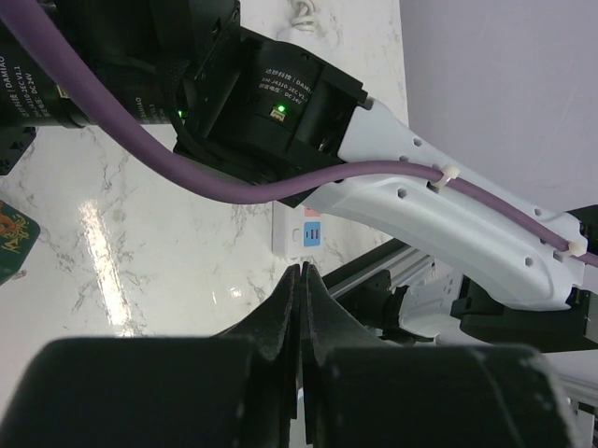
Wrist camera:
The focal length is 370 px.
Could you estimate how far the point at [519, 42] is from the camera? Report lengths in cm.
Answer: It's roughly 64.9 cm from the lens.
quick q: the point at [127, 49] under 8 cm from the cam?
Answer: nope
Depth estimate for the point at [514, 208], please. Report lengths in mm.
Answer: That's 218 mm.
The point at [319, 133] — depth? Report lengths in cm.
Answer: About 19.1 cm.
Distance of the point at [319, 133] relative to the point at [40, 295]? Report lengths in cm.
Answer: The distance is about 28.9 cm.
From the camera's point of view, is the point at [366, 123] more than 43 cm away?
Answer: nope
